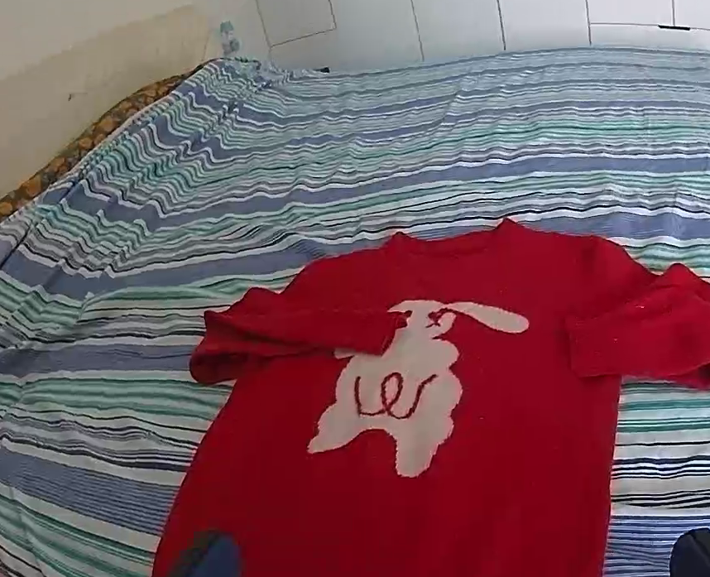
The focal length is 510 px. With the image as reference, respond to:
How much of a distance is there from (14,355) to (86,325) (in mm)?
163

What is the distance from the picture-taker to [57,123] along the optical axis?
1136mm

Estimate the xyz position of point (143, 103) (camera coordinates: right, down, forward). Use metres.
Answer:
(-0.615, -0.544, 1.308)

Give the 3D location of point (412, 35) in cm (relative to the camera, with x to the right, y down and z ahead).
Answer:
(21.3, -121.2, 220.5)

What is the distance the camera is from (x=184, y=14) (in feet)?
5.433

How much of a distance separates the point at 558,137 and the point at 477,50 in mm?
1631

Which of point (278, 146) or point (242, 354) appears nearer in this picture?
point (242, 354)

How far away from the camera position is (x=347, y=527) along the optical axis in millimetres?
310

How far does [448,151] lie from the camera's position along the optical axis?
0.837m

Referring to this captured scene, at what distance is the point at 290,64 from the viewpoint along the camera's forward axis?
2475mm

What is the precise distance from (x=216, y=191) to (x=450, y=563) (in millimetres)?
895

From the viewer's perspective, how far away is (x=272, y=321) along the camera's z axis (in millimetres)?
538

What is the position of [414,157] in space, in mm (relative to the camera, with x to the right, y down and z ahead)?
(96, -228, 862)

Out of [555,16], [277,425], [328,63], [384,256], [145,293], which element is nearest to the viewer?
[277,425]

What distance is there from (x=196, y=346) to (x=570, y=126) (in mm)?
700

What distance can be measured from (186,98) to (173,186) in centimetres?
39.2

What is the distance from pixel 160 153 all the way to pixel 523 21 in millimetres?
1683

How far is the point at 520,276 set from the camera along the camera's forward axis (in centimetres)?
49.0

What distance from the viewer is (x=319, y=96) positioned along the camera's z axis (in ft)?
4.868

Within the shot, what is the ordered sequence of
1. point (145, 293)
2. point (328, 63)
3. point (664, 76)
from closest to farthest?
point (145, 293) < point (664, 76) < point (328, 63)

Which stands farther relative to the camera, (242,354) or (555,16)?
(555,16)

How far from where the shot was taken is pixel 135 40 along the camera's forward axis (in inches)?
56.19

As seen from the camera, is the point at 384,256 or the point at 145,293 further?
the point at 145,293
